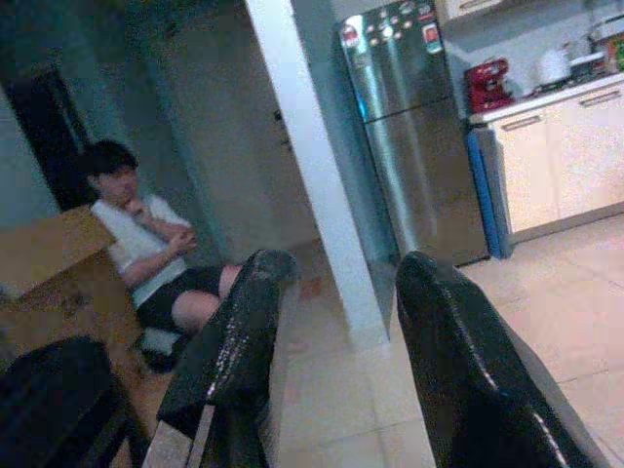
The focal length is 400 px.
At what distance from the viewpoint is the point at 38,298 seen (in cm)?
93.8

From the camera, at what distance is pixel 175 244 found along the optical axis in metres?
1.38

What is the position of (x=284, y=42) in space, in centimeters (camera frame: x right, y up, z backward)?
(-10.4, 63.7, -132.2)

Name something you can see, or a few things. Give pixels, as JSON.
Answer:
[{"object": "steel fridge", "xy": [409, 117]}]

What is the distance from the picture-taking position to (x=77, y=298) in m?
1.05

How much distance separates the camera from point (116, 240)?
1.22m

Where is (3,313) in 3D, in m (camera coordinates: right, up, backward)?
(-0.687, -0.177, -0.871)

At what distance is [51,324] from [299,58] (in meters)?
1.06

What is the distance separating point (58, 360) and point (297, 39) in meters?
1.14

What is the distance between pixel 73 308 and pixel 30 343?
0.460ft

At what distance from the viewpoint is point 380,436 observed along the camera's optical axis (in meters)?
1.09

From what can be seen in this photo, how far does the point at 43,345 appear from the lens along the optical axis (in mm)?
926

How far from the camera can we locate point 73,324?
1016 millimetres

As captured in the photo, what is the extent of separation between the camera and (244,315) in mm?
69
